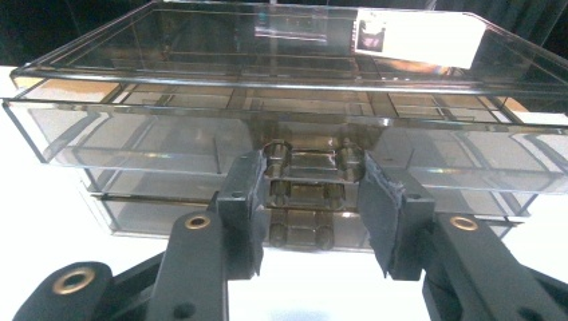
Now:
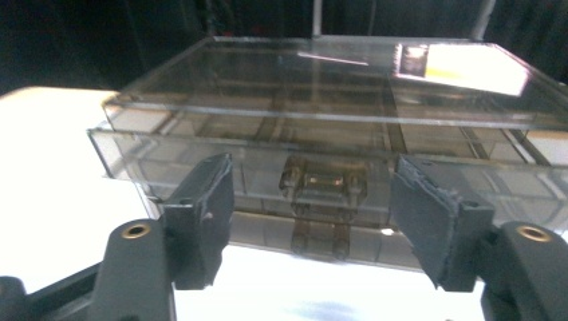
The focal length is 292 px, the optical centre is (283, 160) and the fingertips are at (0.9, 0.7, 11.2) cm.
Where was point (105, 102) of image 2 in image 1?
[16, 73]
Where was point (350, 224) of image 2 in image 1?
[334, 210]
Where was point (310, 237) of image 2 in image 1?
[289, 227]
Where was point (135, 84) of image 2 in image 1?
[64, 51]
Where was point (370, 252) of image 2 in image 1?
[355, 238]
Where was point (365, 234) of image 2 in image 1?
[349, 220]
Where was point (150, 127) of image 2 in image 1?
[99, 99]
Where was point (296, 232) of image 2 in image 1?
[274, 223]
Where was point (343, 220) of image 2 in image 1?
[326, 205]
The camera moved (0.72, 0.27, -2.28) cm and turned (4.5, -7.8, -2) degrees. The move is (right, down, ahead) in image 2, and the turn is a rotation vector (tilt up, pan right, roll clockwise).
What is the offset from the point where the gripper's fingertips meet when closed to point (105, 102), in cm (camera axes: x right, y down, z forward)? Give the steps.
In image 1: (16, 73)
Lens distortion: small
Without the rotation = (16, 73) rotated by (-4.5, 7.8, 2) degrees = (88, 97)
Shift in x = 88 - 105 = -17 px
Pixels from centre = 88 - 283 = -195 px
Depth = (focal length · move right - pixels from centre · move ahead) / shift = (292 · 0.72 - (-195) · (-2.28)) / (-17) = (210.24 - 444.6) / (-17) = -234.36 / (-17) = 13.8 cm
Right of the camera = (x - centre x) · depth / focal length = (105 - 283) · 13.8 / 292 = -8.4 cm
Down from the camera = (y - centre y) · depth / focal length = (102 - 160) · 13.8 / 292 = -2.7 cm
Offset = (right, down, depth) - fingertips = (-8.4, -2.7, 13.8) - (0.9, 0.7, 11.2) = (-9.3, -3.4, 2.6) cm
Between the fingers? no
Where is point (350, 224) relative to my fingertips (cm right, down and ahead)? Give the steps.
In image 1: (334, 210)
Lens distortion: small
Without the rotation = (334, 210) rotated by (-4.5, 7.8, 2) degrees = (375, 239)
Shift in x = 375 - 350 = 25 px
Pixels from centre = 375 - 283 = 92 px
Depth = (focal length · move right - pixels from centre · move ahead) / shift = (292 · 0.72 - 92 · (-2.28)) / 25 = (210.24 - (-209.76)) / 25 = 420 / 25 = 16.8 cm
Right of the camera = (x - centre x) · depth / focal length = (350 - 283) · 16.8 / 292 = 3.9 cm
Down from the camera = (y - centre y) · depth / focal length = (224 - 160) · 16.8 / 292 = 3.7 cm
Offset = (right, down, depth) - fingertips = (3.9, 3.7, 16.8) - (0.9, 0.7, 11.2) = (3.0, 3.0, 5.6) cm
Between the fingers? no
